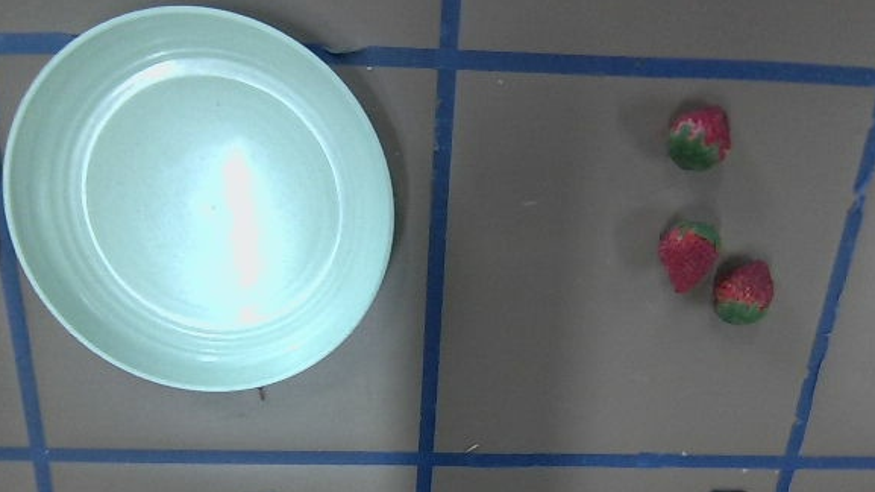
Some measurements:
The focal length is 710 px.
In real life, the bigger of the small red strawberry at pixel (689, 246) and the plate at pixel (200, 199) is the plate.
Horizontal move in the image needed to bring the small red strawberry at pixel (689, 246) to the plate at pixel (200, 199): left.
